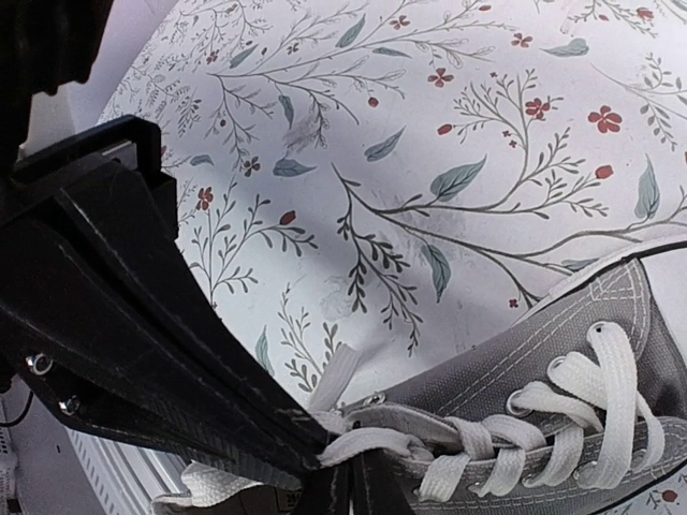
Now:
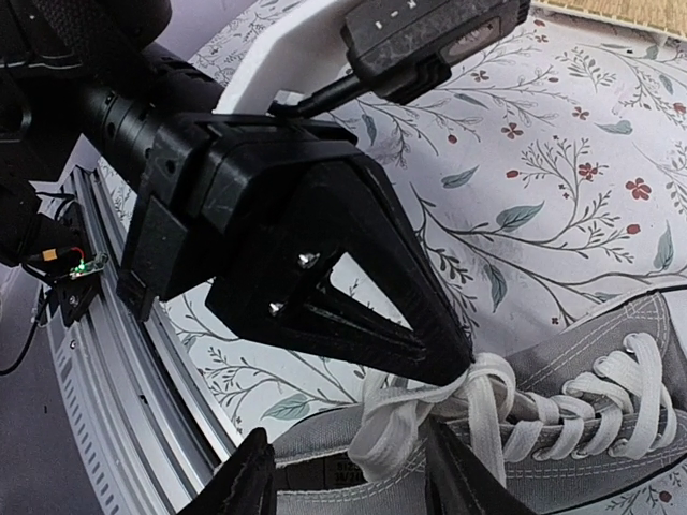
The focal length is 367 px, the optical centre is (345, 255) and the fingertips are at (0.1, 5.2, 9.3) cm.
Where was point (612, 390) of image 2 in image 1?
[568, 405]
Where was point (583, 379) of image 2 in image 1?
[529, 392]
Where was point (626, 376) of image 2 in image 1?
[587, 385]
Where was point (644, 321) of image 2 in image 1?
[615, 303]
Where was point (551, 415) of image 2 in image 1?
[481, 446]
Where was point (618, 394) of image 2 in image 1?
[577, 410]
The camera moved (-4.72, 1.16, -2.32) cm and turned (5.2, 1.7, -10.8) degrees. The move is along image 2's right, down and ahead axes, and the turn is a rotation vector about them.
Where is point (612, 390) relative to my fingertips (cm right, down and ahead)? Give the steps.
Match in image 1: (568, 405)
Lens distortion: large, but it has little effect on this depth
With the camera's turn undone = (568, 405) rotated by (-5.2, -1.7, 10.8) degrees = (528, 483)
Parallax in y = 483 - 390 = 93 px
Pixels from centre = 483 - 255 = 228 px
Depth = (focal length * move down - pixels from centre * move ahead) / parallax = (367 * 1.16 - 228 * (-2.32)) / 93 = (425.72 - (-528.96)) / 93 = 954.68 / 93 = 10.3 cm
Right of the camera ≈ 9.8 cm
Down from the camera ≈ 4.9 cm
Offset = (right, down, depth) - fingertips = (9.8, 4.9, 10.3) - (0.1, 5.2, 9.3) = (9.7, -0.3, 1.0) cm
If I closed now, would that point be between the fingertips? no
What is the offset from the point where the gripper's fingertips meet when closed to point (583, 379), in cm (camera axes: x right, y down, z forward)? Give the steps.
Match in image 1: (529, 392)
Lens distortion: too large to triangulate
Estimated depth ≈ 11.0 cm
Right of the camera ≈ 8.8 cm
Down from the camera ≈ 4.6 cm
Offset = (right, down, depth) - fingertips = (8.8, 4.6, 11.0) - (0.1, 5.2, 9.3) = (8.7, -0.6, 1.7) cm
If I closed now, would that point be between the fingertips? no
